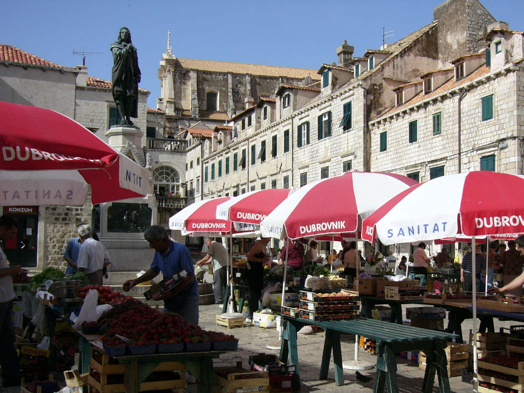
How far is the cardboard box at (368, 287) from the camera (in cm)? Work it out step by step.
Edges: (358, 286), (376, 286)
Actual size ≈ 30.4 cm
Size in the image = 376 - 358 = 18 px
Focal length ≈ 510 px
Distance from the camera = focal length · actual size / size in the image = 510 · 30.4 / 18 = 861.3 cm
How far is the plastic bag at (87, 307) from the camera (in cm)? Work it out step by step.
Edges: (95, 289), (78, 330)
Actual size ≈ 41.6 cm
Size in the image = √((95 - 78)² + (330 - 289)²) = 44 px
Distance from the camera = focal length · actual size / size in the image = 510 · 41.6 / 44 = 482.2 cm
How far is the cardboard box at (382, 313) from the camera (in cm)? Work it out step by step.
Edges: (371, 313), (391, 313)
Actual size ≈ 32.8 cm
Size in the image = 391 - 371 = 20 px
Distance from the camera = focal length · actual size / size in the image = 510 · 32.8 / 20 = 836.4 cm
